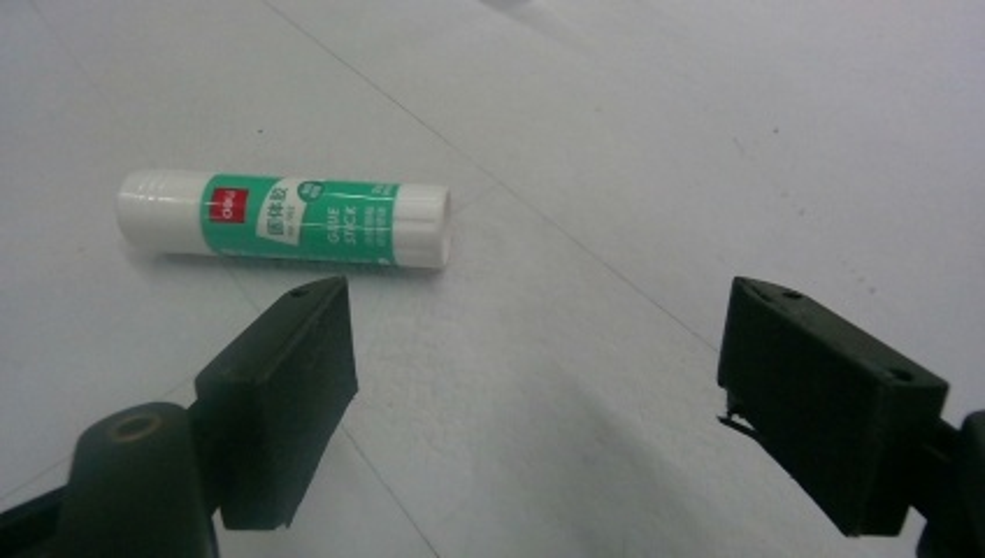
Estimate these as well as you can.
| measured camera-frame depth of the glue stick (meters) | 0.144 |
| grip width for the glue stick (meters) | 0.022 |
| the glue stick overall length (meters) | 0.096 |
